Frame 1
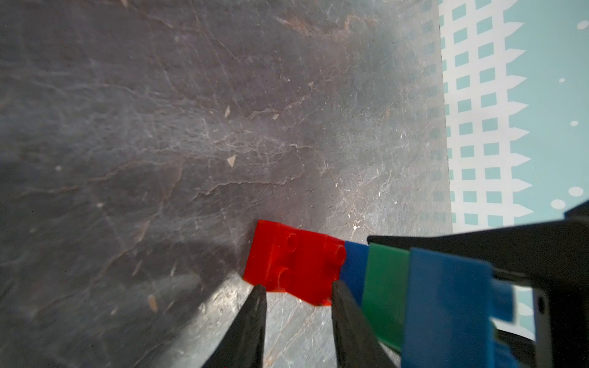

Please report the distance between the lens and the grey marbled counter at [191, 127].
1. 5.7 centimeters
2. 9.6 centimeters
2
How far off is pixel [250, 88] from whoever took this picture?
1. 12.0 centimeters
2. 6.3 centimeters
1
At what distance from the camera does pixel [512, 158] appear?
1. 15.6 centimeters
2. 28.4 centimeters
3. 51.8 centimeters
3
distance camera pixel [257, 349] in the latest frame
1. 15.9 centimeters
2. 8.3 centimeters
2
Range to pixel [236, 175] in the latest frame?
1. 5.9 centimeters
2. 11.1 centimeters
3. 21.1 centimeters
2
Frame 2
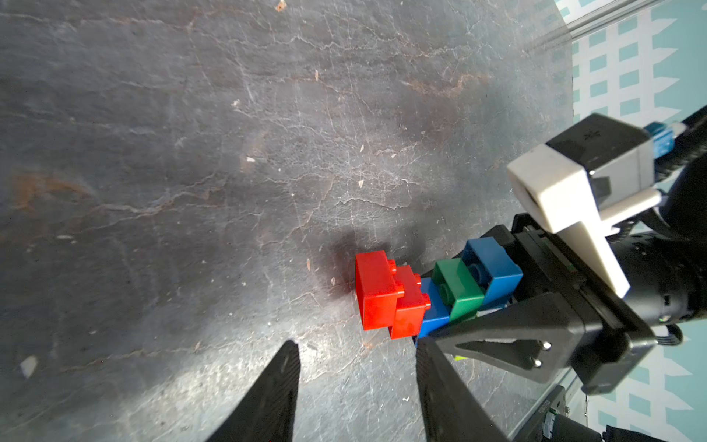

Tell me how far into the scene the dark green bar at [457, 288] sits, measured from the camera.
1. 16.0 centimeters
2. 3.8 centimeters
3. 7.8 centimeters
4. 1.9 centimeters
1
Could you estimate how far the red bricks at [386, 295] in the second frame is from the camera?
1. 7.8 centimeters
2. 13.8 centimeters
2
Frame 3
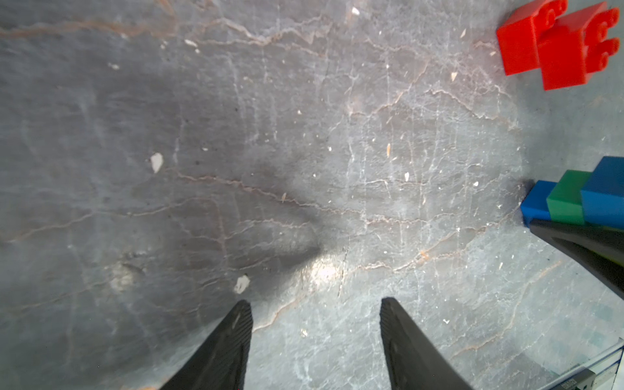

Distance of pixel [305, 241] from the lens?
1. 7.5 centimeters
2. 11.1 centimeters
2
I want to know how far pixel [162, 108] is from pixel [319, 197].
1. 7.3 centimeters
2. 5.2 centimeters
1
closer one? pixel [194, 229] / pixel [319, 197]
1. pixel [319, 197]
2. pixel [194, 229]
2
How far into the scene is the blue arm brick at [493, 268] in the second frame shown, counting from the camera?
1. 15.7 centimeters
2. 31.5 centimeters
1
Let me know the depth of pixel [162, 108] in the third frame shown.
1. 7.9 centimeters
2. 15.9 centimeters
1
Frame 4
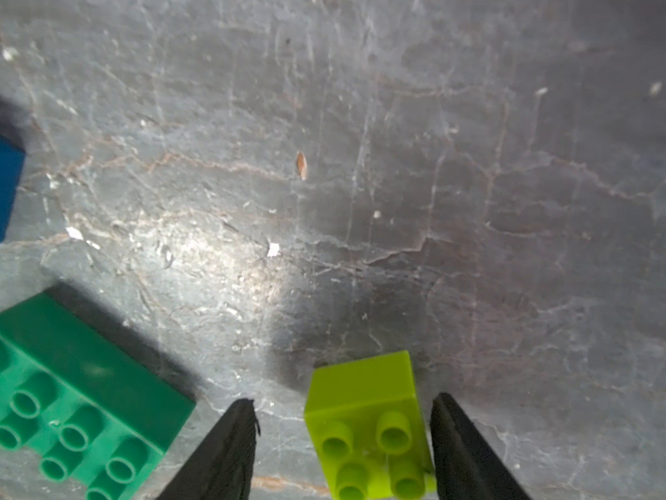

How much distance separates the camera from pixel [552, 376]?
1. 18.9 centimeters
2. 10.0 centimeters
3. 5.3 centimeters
2
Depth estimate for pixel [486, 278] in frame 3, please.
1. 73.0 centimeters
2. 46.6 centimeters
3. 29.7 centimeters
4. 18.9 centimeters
4
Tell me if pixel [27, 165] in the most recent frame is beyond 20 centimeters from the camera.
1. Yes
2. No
2
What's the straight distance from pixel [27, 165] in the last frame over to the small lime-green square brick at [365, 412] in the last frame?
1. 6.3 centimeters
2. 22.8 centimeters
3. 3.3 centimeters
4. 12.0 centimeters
4
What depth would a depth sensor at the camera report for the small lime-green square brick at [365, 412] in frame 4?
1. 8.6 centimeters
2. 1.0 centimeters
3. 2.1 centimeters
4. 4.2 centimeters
1
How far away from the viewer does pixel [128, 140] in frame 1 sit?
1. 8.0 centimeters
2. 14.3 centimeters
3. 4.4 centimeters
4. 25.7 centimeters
1
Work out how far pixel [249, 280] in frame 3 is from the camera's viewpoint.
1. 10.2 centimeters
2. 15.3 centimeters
1
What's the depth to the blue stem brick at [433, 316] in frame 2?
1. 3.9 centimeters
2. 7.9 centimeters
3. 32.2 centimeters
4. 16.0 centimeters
4
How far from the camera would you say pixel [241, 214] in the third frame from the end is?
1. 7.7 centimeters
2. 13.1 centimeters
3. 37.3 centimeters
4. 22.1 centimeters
2
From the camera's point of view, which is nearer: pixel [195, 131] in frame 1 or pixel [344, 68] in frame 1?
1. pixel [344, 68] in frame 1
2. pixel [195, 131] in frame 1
2
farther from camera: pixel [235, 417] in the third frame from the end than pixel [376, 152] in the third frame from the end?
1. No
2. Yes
1
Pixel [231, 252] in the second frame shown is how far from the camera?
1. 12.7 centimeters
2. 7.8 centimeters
1
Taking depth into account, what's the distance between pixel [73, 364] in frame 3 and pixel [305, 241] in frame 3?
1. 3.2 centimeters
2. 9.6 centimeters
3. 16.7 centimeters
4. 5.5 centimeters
2
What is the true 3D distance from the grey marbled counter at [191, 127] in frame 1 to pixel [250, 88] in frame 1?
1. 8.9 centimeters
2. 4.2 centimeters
2
